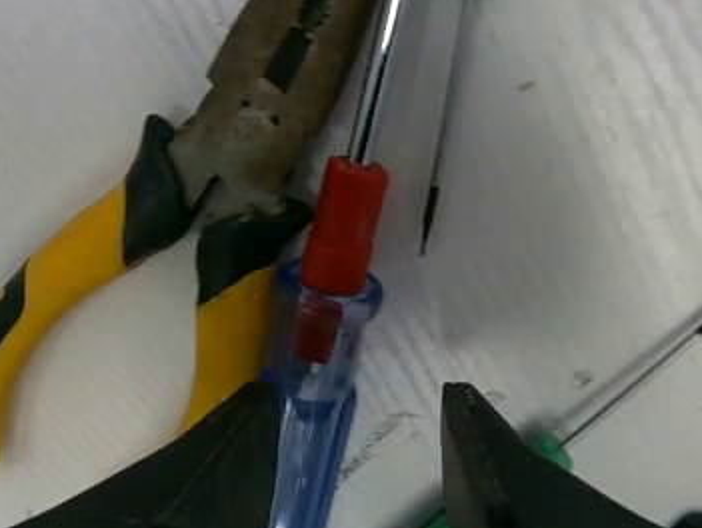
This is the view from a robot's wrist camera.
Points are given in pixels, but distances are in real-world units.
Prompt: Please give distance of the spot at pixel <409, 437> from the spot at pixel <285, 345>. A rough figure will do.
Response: A straight line from the spot at pixel <409, 437> to the spot at pixel <285, 345> would be 4 centimetres long.

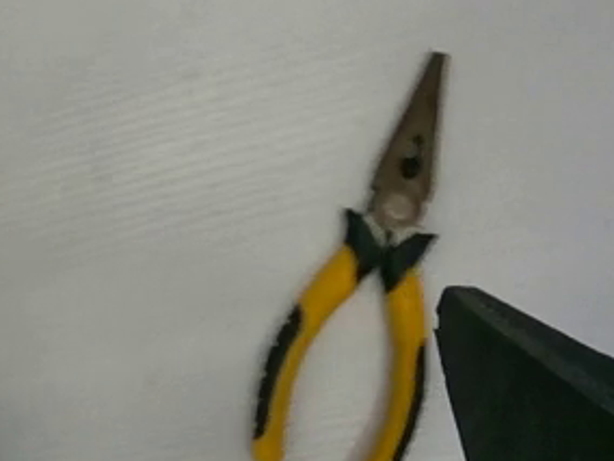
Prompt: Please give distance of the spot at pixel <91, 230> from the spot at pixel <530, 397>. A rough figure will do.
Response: A straight line from the spot at pixel <91, 230> to the spot at pixel <530, 397> would be 22 centimetres long.

